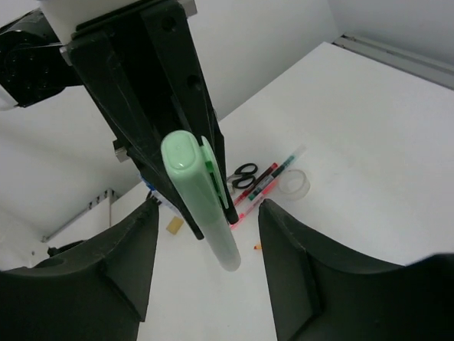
From the lens, the green marker seen at [191, 164] is about 10 cm away.
